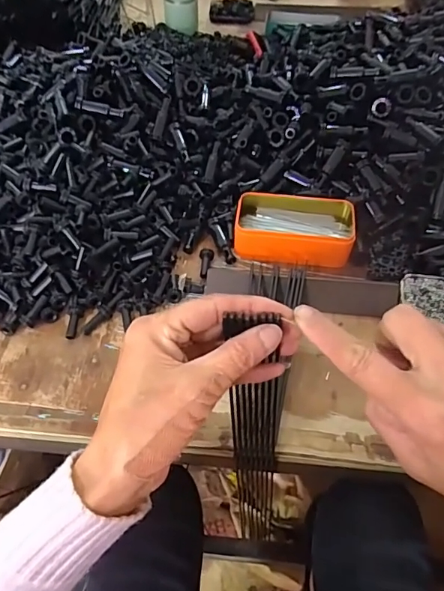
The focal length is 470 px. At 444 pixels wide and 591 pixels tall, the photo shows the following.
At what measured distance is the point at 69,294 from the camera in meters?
0.53

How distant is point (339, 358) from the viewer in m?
0.25

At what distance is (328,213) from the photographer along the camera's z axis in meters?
0.60

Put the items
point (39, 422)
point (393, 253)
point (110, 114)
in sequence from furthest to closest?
point (110, 114)
point (393, 253)
point (39, 422)

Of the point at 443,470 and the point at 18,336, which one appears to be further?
the point at 18,336

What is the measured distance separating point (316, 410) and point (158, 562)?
211mm

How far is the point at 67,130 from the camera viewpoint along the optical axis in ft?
1.97

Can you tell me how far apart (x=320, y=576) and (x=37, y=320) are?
406 mm

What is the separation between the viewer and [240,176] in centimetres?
64.6

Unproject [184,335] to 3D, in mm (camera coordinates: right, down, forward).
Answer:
(-22, 23, 269)

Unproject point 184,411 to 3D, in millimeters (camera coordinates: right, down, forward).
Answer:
(-20, 60, 243)

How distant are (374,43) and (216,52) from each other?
0.25 m

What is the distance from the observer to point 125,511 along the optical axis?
0.25m

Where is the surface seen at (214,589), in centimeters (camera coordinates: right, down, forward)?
(-1.6, 61.5, 97.7)

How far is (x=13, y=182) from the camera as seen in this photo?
1.838 feet

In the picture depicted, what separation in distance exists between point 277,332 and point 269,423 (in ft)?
0.67

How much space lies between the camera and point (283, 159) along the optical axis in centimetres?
62.2

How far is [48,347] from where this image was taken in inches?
20.17

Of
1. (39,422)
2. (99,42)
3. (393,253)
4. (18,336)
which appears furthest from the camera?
(99,42)

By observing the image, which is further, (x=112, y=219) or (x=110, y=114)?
(x=110, y=114)

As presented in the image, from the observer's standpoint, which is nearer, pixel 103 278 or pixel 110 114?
pixel 103 278

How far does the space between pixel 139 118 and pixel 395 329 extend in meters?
0.53

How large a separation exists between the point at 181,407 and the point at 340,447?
0.26 m
